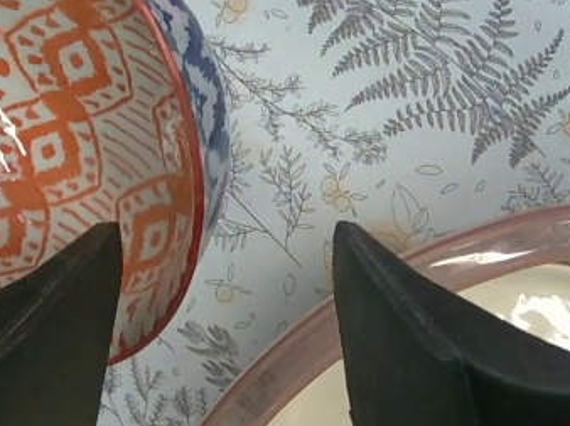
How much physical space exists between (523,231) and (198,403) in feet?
0.730

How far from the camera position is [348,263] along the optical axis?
127mm

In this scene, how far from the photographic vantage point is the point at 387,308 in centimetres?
9.7

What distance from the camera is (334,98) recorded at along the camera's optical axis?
1.098ft

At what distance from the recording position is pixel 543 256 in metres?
0.179

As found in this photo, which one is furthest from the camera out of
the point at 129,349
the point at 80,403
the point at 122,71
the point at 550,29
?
the point at 550,29

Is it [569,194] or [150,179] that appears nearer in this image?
[150,179]

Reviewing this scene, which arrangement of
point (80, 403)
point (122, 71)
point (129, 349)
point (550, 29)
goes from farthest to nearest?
1. point (550, 29)
2. point (122, 71)
3. point (129, 349)
4. point (80, 403)

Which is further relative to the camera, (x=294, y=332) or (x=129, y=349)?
(x=294, y=332)

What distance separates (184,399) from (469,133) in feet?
0.652

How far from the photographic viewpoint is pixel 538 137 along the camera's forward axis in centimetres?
33.3

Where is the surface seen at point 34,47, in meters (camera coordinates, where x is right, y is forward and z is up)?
(-0.072, 0.183, 0.048)

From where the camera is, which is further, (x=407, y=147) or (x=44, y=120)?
(x=407, y=147)

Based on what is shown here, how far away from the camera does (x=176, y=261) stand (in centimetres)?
15.5

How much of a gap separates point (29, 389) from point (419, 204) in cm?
27.7

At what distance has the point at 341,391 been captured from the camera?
10.71 inches

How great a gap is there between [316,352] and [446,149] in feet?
0.594

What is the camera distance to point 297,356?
7.25 inches

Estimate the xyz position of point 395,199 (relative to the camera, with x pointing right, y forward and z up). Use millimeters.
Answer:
(55, 338, 7)

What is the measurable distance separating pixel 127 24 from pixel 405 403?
0.124 meters

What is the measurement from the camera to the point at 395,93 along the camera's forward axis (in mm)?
333

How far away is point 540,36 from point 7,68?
25.5cm

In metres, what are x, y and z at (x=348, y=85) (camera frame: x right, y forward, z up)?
(0.032, 0.334, 0.065)
